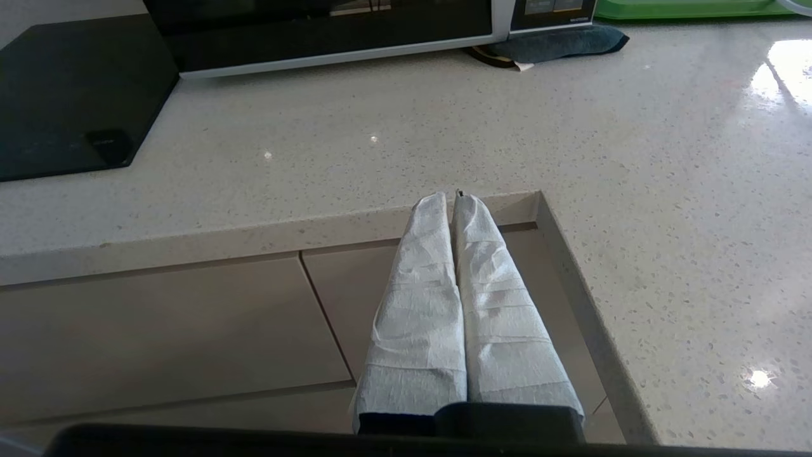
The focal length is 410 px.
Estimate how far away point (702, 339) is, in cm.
25.1
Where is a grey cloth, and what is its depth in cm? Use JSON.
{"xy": [542, 46], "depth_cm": 48.5}
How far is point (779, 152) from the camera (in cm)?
35.8
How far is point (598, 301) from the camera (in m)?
0.28
